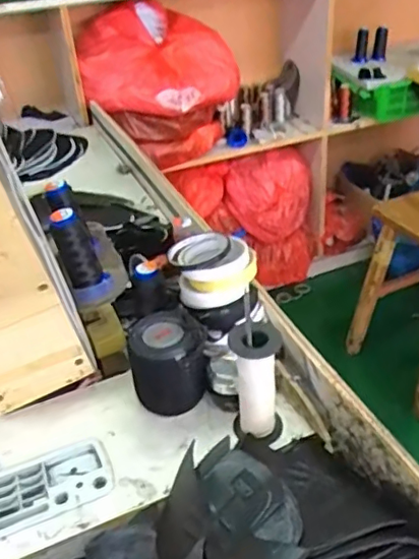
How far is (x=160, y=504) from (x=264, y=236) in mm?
1711

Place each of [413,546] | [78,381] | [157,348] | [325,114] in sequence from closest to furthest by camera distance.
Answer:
[413,546] → [157,348] → [78,381] → [325,114]

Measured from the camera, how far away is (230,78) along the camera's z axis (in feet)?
6.49

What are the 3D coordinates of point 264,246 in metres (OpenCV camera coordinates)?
(0.225, -0.135, 2.337)

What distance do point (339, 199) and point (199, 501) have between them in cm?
221.9

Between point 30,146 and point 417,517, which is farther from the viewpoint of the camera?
point 30,146

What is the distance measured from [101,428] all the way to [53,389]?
0.287ft

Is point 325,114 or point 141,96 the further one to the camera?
point 325,114

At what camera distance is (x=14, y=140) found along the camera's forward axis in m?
1.68

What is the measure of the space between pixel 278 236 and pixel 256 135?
0.41 meters

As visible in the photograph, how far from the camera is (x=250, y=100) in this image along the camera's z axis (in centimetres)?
233.5

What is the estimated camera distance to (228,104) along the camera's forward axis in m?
2.10

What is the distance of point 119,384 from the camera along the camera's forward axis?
0.82 m

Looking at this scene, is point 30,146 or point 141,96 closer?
point 30,146

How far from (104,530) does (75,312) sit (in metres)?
0.26

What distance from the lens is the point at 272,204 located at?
7.133ft

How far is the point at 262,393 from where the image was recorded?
669mm

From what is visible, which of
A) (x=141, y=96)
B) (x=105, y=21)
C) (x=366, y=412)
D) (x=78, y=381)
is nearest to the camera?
(x=366, y=412)

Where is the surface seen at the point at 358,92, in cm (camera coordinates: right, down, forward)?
(58.6, -73.4, 222.8)

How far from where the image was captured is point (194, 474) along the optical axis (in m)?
0.64

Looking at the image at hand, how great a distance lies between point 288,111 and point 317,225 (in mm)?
498

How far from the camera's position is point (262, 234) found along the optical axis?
2297 millimetres

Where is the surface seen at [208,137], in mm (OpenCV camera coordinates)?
(-2, -514, 2071)
